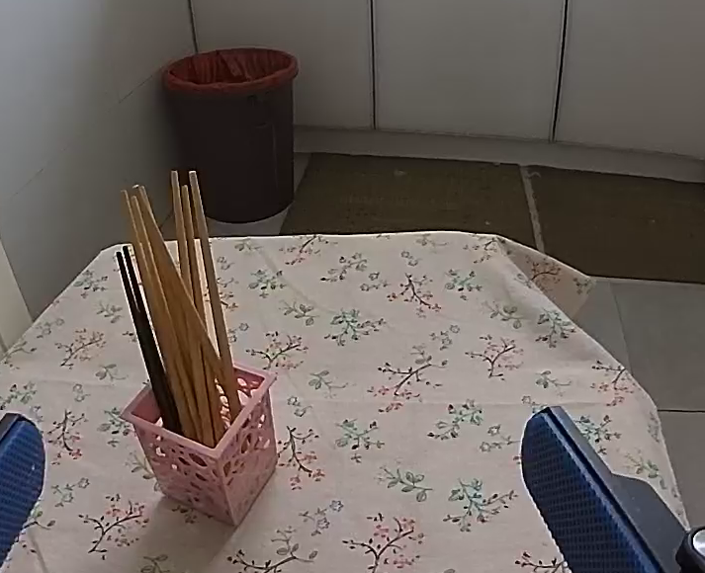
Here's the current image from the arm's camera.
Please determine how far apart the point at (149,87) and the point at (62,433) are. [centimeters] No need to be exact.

80 centimeters

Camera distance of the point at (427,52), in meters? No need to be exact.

1.21 meters

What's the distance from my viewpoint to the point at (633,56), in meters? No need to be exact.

1.13 meters

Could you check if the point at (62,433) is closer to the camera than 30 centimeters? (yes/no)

No

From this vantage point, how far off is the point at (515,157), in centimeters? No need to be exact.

135 centimeters

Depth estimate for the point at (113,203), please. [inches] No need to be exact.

40 inches

